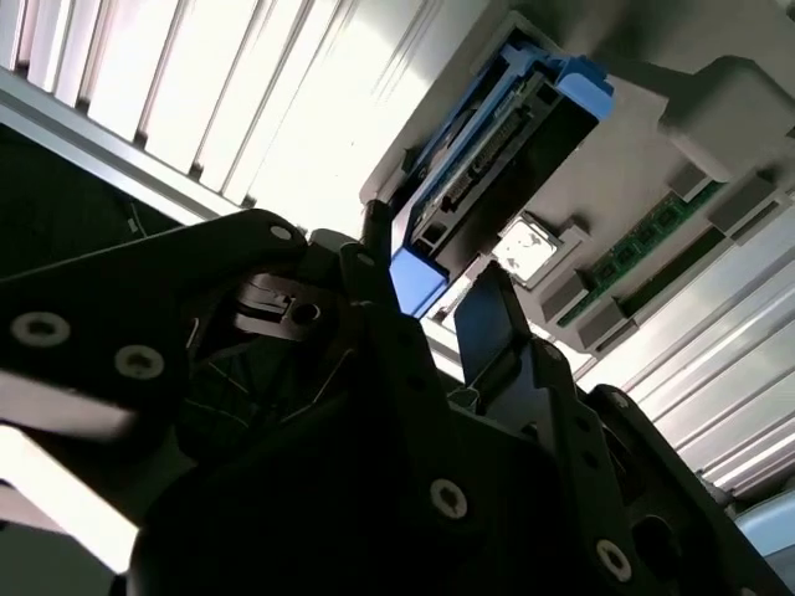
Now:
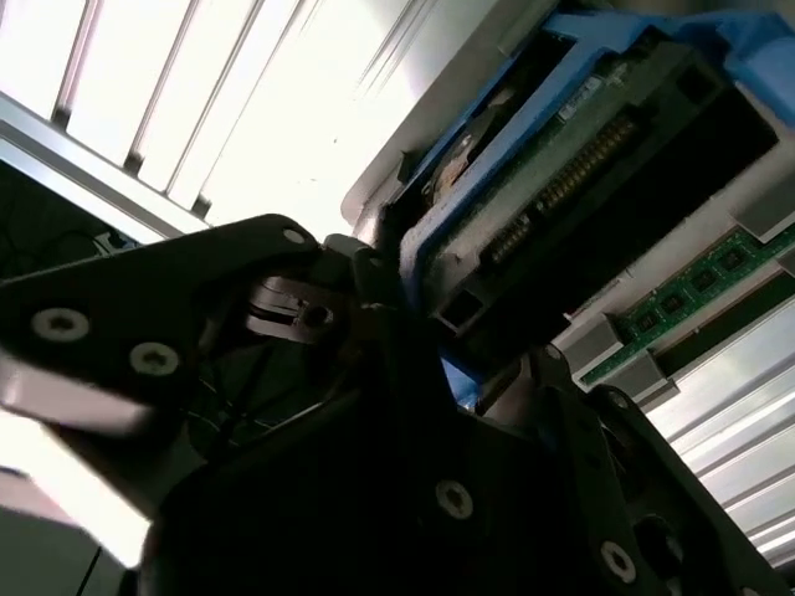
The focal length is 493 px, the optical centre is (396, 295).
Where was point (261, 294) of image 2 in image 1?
moved
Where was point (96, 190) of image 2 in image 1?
[166, 194]
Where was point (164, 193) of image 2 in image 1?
[220, 192]
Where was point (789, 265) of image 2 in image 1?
[716, 221]
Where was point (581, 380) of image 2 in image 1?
[558, 324]
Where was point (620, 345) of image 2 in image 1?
[586, 292]
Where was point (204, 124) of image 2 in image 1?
[250, 137]
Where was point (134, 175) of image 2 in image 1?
[196, 180]
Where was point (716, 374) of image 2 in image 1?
[673, 316]
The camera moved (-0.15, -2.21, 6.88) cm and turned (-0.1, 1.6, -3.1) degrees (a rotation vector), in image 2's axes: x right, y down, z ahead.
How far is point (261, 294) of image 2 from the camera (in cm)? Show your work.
Same point in image 1: it moved, so can't triangulate
Depth by eye ≈ 10.2 cm
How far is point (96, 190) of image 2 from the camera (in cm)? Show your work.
Same point in image 1: (166, 194)
Lens distortion: small
With the camera's turn undone = (166, 194) rotated by (0.1, -1.6, 3.1) degrees = (155, 179)
Parallax in x = 155 - 96 = 59 px
Pixels from centre = 155 - 396 = -241 px
Depth = (focal length · move right - pixels from centre · move ahead) / parallax = (493 · (-0.15) - (-241) · 6.88) / 59 = (-73.95 - (-1658.08)) / 59 = 1584.13 / 59 = 26.8 cm
